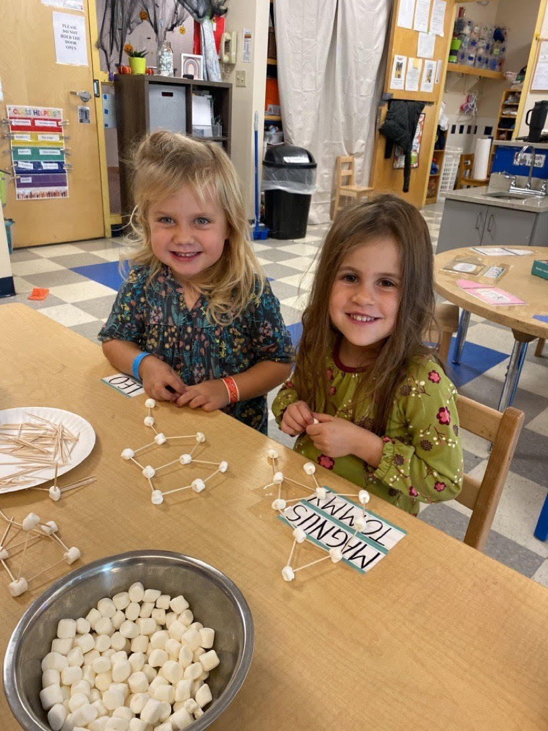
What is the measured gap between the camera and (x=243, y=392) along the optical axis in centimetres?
117

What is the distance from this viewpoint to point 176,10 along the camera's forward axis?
4.44 metres

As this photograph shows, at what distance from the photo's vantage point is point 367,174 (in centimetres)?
641

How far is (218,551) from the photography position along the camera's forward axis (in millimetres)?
655

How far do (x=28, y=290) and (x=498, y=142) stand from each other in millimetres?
3433

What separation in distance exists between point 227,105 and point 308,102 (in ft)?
3.35

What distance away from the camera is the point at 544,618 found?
1.93ft

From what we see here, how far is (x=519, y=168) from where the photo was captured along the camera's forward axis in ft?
13.3

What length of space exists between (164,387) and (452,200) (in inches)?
126

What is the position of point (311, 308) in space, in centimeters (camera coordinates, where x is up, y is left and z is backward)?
(11, -7, -101)

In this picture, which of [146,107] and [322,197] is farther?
[322,197]

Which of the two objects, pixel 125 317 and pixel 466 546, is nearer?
pixel 466 546

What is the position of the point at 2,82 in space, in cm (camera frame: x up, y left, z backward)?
(199, 191, -374)

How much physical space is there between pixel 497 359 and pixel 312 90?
3.73 m

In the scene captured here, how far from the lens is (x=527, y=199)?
3467mm

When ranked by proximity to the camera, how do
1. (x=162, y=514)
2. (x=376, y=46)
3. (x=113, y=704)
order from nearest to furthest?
(x=113, y=704), (x=162, y=514), (x=376, y=46)

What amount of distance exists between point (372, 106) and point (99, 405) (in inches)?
243

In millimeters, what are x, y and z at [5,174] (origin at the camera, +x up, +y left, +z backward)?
(1412, 1988, -3939)

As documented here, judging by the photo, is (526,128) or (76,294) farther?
(526,128)

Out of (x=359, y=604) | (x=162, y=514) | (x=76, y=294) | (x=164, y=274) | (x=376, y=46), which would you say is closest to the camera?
(x=359, y=604)

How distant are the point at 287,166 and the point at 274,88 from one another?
1.11 metres

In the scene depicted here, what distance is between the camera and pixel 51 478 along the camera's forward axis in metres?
0.77

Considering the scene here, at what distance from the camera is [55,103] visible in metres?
4.06
